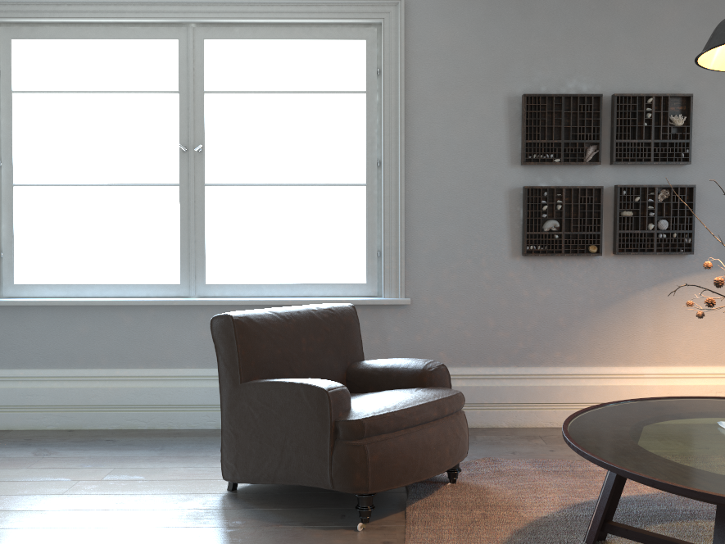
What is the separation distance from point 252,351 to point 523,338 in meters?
1.87

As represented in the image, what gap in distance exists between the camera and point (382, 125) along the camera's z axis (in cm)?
432

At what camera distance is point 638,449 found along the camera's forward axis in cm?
211

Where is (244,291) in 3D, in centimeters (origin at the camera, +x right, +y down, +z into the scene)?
(-71, 12, 442)

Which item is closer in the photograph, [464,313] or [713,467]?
[713,467]

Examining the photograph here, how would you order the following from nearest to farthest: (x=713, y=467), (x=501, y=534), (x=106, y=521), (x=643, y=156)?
(x=713, y=467), (x=501, y=534), (x=106, y=521), (x=643, y=156)

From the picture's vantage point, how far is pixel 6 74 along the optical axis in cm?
440

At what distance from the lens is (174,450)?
154 inches

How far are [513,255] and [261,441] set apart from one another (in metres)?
2.03

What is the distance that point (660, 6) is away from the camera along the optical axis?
4279 millimetres

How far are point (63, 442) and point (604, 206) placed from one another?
340 centimetres

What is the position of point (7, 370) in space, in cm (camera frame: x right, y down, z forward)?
(-212, 59, 441)

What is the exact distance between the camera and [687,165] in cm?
431

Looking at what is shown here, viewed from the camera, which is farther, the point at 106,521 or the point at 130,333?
the point at 130,333

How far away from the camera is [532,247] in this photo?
14.0ft

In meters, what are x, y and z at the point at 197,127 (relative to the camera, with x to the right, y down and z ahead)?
(-0.99, -0.87, 4.39)

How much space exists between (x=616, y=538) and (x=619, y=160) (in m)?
2.41

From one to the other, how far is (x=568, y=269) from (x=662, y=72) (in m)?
1.31

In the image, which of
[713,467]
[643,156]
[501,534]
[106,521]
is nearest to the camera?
[713,467]

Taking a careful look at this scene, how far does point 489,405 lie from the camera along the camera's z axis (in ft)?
14.2

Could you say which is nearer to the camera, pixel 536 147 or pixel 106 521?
pixel 106 521

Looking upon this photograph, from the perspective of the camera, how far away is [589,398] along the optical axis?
4.32 meters

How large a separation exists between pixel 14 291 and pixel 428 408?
2.82 m
